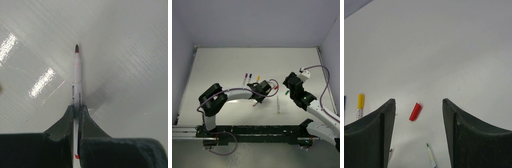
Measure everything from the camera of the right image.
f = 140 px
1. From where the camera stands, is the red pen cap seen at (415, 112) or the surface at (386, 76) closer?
That's the red pen cap seen at (415, 112).
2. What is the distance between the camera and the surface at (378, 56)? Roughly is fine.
Depth: 406 mm.
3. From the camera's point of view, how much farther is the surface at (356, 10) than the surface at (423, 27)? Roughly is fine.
Around 130 mm, I think.
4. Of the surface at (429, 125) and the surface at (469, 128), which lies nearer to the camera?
The surface at (469, 128) is the nearer one.
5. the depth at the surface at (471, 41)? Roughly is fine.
I'd estimate 335 mm.
